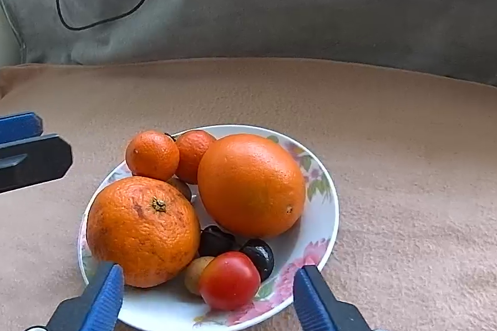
Query: Order the white flowered plate near (324,220) and the red tomato near (228,273) by distance to the camera: which is closest?
Result: The red tomato
Query: I'm curious how wide the red tomato near (228,273) is. Report lengths in mm.
Result: 33mm
